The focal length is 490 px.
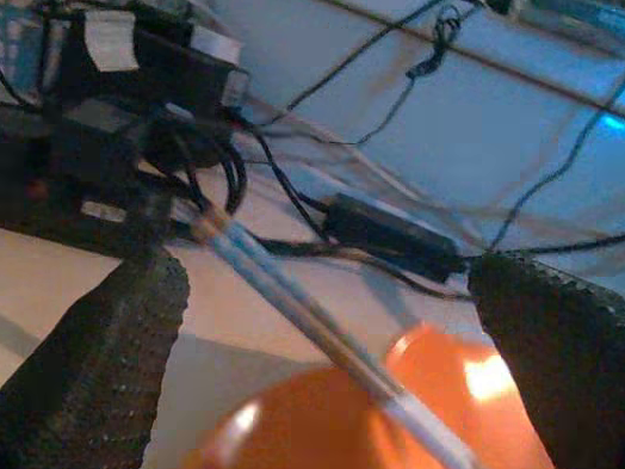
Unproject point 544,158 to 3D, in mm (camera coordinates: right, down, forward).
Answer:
(212, -70, 449)

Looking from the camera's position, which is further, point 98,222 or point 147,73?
point 147,73

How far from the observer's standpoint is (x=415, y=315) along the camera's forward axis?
38.1 centimetres

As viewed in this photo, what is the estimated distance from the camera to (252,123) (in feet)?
1.691

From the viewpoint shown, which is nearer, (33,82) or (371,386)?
(371,386)

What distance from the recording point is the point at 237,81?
1.554 feet

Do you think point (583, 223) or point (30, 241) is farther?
point (583, 223)

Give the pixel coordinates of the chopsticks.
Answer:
[302,310]

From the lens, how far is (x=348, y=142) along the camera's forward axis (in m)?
0.504

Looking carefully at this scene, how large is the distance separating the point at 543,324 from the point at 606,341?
0.042 feet

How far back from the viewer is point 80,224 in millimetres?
276

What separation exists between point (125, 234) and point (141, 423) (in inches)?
8.93

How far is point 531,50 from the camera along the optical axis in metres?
0.424

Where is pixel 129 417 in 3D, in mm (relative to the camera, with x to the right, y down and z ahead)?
(-27, 27, 71)

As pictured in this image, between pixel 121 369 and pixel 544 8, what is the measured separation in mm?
429

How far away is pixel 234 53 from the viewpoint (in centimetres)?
46.3

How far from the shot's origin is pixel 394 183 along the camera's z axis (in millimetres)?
490
